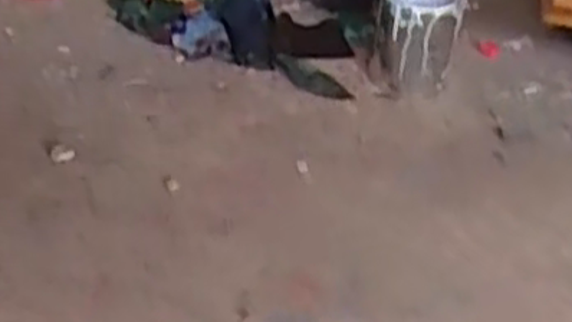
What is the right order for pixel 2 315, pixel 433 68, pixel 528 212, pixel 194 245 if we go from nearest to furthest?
pixel 2 315 → pixel 194 245 → pixel 528 212 → pixel 433 68

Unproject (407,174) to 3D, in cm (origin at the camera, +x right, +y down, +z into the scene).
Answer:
(14.2, 1.6, 112.7)

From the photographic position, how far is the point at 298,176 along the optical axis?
1104mm

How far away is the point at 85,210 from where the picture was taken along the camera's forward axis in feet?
3.337

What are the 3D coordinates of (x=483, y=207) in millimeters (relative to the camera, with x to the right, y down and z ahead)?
(227, 54, 1105)

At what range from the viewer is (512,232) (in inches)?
42.33

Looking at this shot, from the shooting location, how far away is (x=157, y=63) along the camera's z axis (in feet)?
4.054

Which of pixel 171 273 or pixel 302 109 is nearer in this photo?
pixel 171 273

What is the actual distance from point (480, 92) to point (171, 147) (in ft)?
1.382

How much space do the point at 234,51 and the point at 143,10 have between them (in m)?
0.143

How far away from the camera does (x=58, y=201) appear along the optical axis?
1019mm

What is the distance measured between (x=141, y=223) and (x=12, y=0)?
1.504 ft

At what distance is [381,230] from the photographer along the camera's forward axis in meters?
1.054

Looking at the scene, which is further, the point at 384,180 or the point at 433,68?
the point at 433,68

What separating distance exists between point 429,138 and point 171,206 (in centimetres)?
33.0

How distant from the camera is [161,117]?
1.142m

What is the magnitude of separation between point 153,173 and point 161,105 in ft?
0.432

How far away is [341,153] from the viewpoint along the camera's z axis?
3.702ft

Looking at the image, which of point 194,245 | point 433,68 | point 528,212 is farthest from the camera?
point 433,68

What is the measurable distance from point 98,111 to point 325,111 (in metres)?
0.275

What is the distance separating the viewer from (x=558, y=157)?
119.4cm

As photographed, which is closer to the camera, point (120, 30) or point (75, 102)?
point (75, 102)

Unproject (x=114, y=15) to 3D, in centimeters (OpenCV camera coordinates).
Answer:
(-23.2, -19.6, 130.9)
